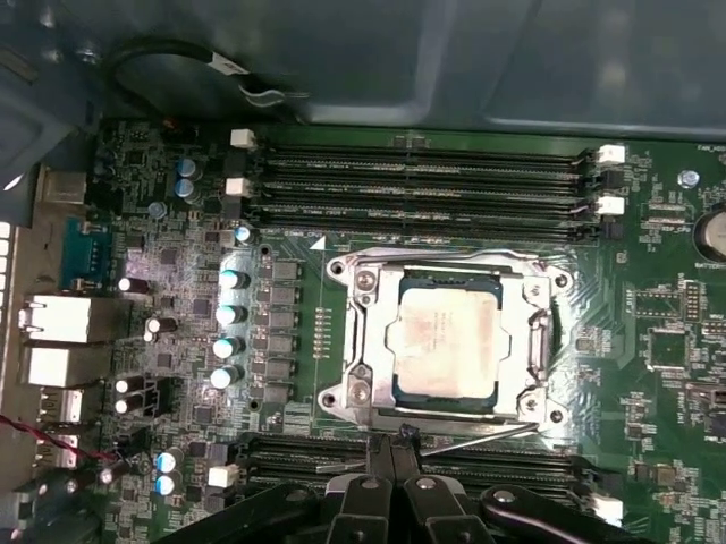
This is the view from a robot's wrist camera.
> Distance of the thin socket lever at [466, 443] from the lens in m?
0.187 m
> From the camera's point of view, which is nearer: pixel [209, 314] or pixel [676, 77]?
pixel [676, 77]
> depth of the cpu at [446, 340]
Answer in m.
0.184 m
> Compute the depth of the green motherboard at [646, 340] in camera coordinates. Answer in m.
0.188 m
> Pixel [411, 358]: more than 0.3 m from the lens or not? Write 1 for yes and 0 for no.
0
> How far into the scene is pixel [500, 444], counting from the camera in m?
0.186 m
